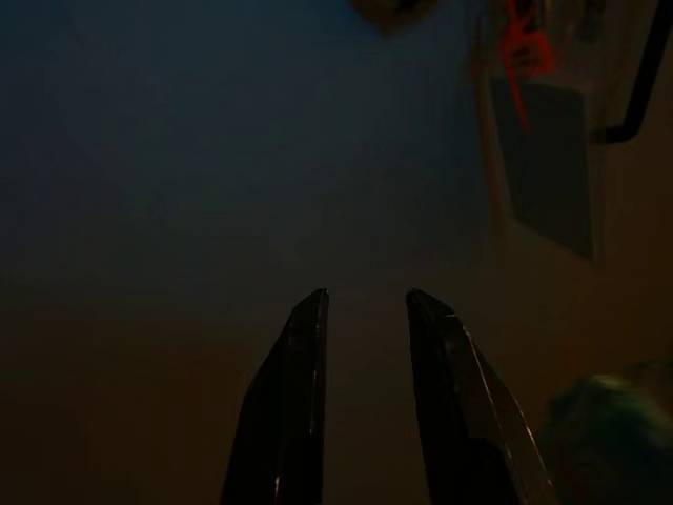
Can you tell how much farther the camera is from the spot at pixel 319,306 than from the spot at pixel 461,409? Around 2.9 cm deeper.
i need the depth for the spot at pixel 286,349 I'd estimate 8.2 cm.
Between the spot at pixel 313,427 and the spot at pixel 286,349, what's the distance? It comes to 1.8 cm.
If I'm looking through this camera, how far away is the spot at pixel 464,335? Roughly 8.4 cm.
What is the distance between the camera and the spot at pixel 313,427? Roughly 6.9 cm.
